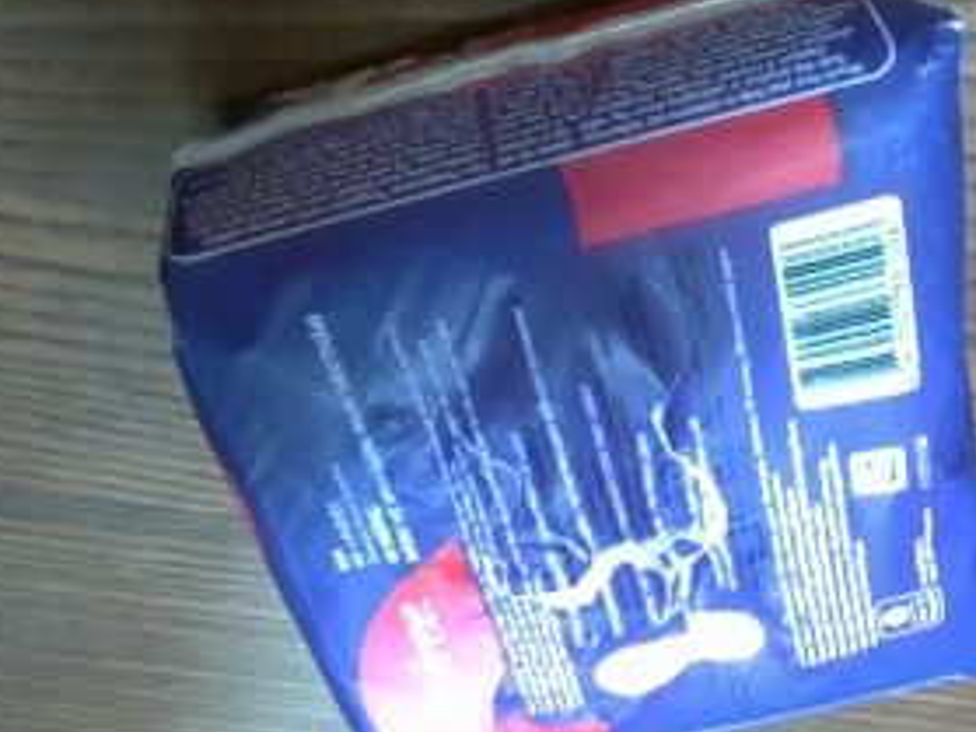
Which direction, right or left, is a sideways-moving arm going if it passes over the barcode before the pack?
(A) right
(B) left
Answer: (B)
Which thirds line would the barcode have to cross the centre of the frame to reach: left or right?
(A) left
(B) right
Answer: (A)
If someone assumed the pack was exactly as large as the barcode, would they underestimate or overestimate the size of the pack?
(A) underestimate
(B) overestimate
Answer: (A)
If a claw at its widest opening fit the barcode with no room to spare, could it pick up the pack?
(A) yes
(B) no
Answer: (B)
